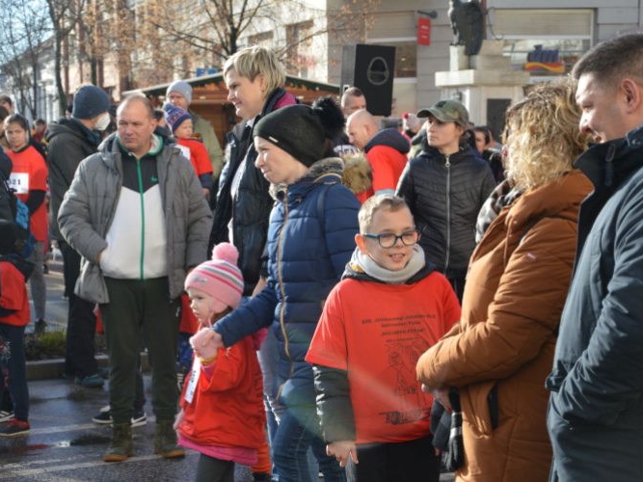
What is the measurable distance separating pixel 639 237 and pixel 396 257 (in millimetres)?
1381

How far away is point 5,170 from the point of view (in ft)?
19.9

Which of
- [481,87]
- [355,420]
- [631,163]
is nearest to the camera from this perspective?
[631,163]

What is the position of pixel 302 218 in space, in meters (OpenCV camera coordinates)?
(-0.09, -0.10, 3.84)

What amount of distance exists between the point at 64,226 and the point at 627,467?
14.2 feet

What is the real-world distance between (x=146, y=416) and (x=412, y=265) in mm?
3826

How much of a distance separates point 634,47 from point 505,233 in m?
0.80

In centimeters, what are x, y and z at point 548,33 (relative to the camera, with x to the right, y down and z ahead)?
(736, -675, 2757)

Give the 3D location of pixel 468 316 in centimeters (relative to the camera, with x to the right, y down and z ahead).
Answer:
(51, 26, 296)

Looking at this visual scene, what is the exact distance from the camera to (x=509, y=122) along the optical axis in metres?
2.94

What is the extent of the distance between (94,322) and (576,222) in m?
5.67

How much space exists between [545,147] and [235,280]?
6.75 feet

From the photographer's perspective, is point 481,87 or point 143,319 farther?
point 481,87

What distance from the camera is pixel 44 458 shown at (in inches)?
224

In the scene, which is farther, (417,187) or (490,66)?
(490,66)

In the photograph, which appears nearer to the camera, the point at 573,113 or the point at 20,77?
the point at 573,113

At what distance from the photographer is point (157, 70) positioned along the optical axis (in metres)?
25.2

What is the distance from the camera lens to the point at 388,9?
91.9 feet

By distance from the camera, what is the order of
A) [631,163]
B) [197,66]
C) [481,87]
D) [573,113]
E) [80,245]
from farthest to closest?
[197,66]
[481,87]
[80,245]
[573,113]
[631,163]

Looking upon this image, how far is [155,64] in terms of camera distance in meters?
24.8

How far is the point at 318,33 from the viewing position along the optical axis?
79.4 feet

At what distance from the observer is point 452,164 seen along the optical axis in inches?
256

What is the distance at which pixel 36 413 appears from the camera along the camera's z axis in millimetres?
6779
